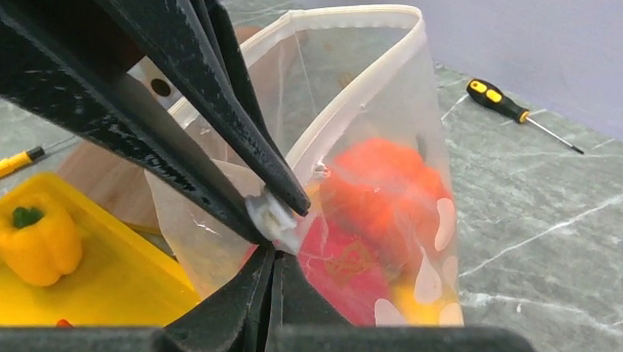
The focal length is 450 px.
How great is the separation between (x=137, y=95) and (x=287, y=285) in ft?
0.21

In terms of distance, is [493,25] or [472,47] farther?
[472,47]

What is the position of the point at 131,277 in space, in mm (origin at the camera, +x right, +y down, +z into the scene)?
(-180, 101, 432)

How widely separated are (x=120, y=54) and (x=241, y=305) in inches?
3.14

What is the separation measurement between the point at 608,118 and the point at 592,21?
110 millimetres

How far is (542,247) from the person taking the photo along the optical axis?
41.9 centimetres

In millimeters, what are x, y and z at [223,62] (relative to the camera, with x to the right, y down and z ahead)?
(-27, -34, 135)

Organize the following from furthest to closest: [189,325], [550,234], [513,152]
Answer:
[513,152] > [550,234] > [189,325]

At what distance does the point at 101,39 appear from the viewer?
12.1 centimetres

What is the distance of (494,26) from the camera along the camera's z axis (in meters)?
0.57

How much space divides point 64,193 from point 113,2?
0.41 meters

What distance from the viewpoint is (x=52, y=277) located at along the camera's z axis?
0.42 m

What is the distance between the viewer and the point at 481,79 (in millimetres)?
618

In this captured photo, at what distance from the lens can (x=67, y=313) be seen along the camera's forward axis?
1.351 ft

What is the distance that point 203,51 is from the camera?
0.11 m

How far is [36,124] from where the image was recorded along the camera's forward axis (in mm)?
658

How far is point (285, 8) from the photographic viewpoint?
0.84 meters

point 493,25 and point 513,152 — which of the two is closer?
point 513,152

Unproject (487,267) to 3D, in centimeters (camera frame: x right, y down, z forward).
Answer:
(16.0, 8.4, 41.0)

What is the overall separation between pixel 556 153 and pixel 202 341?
525 millimetres

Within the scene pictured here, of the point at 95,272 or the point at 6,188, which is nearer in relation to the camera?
the point at 95,272

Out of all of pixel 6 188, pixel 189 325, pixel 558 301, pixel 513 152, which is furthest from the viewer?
pixel 6 188

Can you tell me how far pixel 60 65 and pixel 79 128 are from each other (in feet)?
0.05
